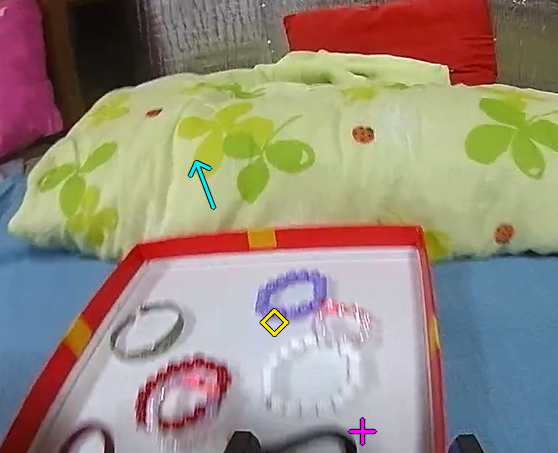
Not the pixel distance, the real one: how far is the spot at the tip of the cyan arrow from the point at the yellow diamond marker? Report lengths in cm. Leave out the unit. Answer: 19
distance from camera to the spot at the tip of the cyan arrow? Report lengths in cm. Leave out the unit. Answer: 42
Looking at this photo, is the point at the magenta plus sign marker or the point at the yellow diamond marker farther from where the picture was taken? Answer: point at the yellow diamond marker
